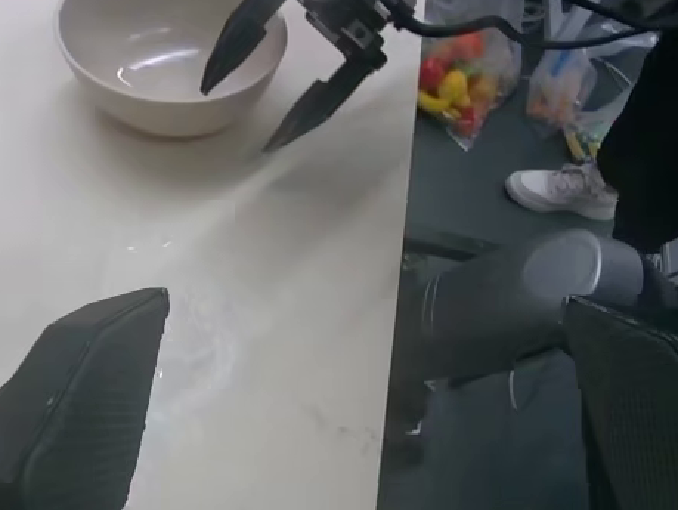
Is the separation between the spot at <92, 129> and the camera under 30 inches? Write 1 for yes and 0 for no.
1

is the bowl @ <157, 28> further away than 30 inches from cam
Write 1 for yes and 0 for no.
0

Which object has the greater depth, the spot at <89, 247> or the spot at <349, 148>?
the spot at <349, 148>

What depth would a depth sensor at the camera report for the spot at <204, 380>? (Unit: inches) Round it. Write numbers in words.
eleven inches

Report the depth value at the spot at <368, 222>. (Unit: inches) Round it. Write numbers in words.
thirteen inches

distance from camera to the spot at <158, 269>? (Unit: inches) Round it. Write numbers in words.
twelve inches

